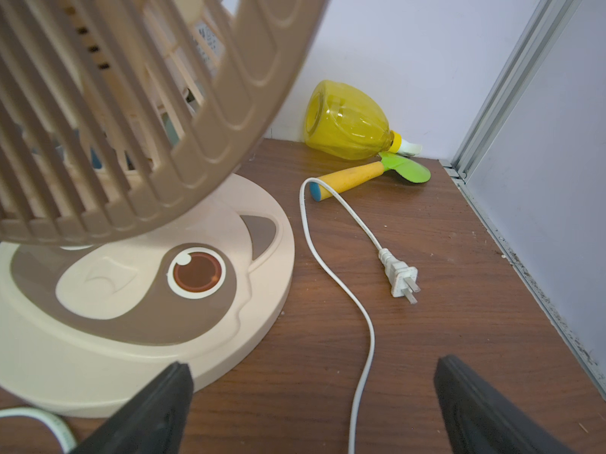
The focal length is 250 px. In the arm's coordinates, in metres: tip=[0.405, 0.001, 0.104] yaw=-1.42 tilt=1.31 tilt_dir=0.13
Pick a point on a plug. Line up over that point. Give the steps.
Plug: at (401, 277)
Going straight down, the gripper lands at: (291, 434)
Gap right in the image: about 0.089 m
Gap up in the image: about 0.100 m
Image right, in the arm's axes = (cos(yaw), sin(yaw)) = (cos(-1.42), sin(-1.42)) = (0.150, -0.989)
Image up, in the arm's axes = (-sin(yaw), cos(yaw)) = (0.989, 0.150)
Move = gap right * image right + gap up * image up = 0.089 * (0.150, -0.989) + 0.100 * (0.989, 0.150) = (0.112, -0.073) m
New position = tip + move = (0.405, 0.001) + (0.112, -0.073) = (0.517, -0.072) m
Length of the move = sqrt(0.112^2 + (-0.073)^2) = 0.134 m
Lined up to begin with (within 0.02 m)? 0.134 >= 0.02, so no
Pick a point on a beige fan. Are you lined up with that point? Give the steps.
Beige fan: at (126, 307)
Going straight down, the gripper lands at: (291, 434)
Gap right in the image: about -0.107 m
Gap up in the image: about 0.050 m
Image right, in the arm's axes = (cos(yaw), sin(yaw)) = (cos(-1.42), sin(-1.42)) = (0.150, -0.989)
Image up, in the arm's axes = (-sin(yaw), cos(yaw)) = (0.989, 0.150)
Move = gap right * image right + gap up * image up = -0.107 * (0.150, -0.989) + 0.050 * (0.989, 0.150) = (0.033, 0.113) m
New position = tip + move = (0.405, 0.001) + (0.033, 0.113) = (0.438, 0.114) m
Length of the move = sqrt(0.033^2 + 0.113^2) = 0.118 m
Lined up (within 0.02 m)? 0.118 >= 0.02, so no
